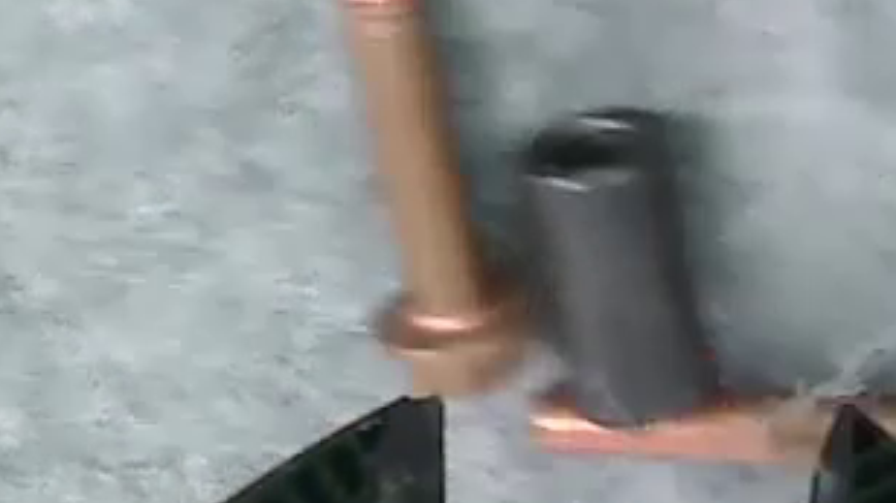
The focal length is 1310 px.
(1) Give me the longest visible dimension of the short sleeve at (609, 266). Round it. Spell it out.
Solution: four centimetres
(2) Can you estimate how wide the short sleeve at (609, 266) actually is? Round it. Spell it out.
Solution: two centimetres
